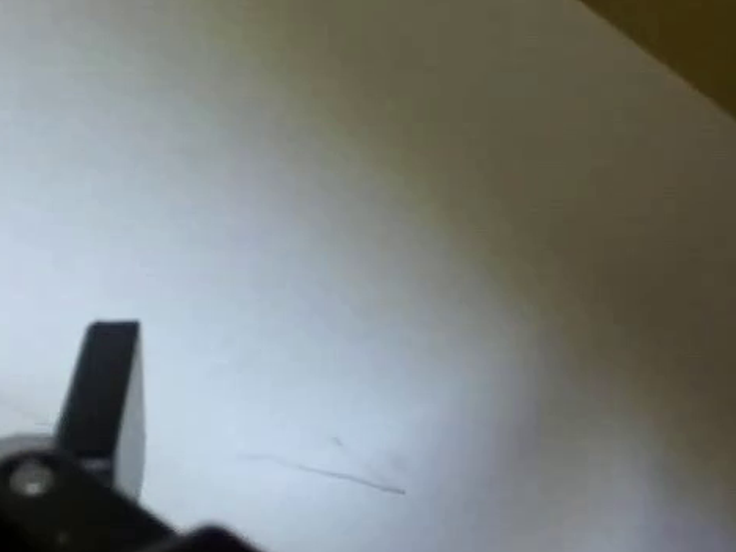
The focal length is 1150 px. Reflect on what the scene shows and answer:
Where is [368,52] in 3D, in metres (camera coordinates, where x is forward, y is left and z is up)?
(0.176, 0.000, 0.034)

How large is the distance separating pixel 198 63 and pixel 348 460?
0.08 metres

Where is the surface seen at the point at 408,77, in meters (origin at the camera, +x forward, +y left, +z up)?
(0.179, -0.006, 0.031)

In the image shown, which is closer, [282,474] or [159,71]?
[159,71]

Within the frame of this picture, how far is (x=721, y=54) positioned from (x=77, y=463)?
0.12m

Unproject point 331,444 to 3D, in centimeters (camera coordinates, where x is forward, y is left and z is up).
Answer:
(21.5, 0.7, -3.1)

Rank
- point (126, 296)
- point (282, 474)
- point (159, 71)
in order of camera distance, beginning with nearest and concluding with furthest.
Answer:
point (159, 71) → point (126, 296) → point (282, 474)

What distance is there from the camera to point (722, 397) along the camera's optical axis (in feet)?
0.71

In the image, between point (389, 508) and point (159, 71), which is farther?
point (389, 508)

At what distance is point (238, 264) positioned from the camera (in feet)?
0.64

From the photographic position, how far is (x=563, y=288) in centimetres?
20.3

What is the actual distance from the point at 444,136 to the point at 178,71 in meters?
0.04

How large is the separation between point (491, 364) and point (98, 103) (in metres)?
0.08

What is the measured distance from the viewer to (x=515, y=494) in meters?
0.23

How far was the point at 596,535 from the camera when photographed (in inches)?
9.10

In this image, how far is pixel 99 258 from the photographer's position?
190mm

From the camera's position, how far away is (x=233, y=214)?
188 millimetres

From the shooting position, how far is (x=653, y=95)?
0.19 metres

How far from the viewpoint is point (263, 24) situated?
172 millimetres

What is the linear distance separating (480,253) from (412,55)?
0.125 feet

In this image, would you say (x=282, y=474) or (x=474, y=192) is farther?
(x=282, y=474)

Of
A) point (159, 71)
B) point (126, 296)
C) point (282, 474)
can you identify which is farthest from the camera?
point (282, 474)

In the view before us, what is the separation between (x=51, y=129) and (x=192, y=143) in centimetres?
2.2
